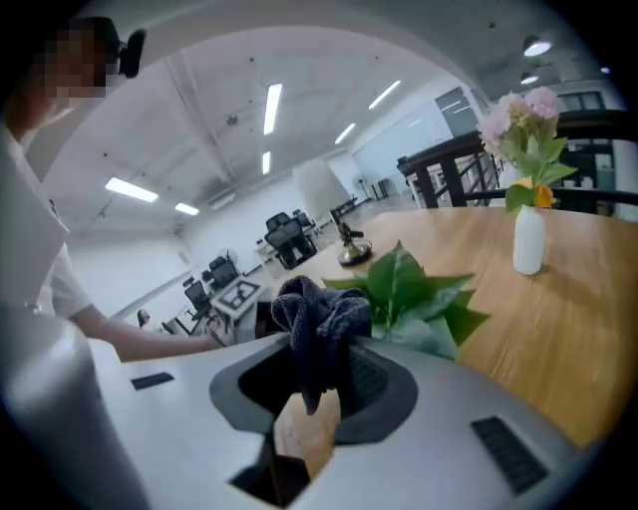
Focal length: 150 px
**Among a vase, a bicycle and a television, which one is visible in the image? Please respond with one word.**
Vase

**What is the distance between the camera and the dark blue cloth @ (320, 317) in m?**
0.09 m

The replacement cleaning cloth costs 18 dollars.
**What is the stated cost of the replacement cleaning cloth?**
18 dollars

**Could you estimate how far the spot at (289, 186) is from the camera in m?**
5.35 m

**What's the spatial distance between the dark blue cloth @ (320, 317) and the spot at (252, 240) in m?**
5.68 m

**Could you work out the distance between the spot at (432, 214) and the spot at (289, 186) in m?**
5.68 m

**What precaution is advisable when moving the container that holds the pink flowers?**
Grip it gently and keep it upright so that it does not tip over.

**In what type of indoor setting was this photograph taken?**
An open-plan office

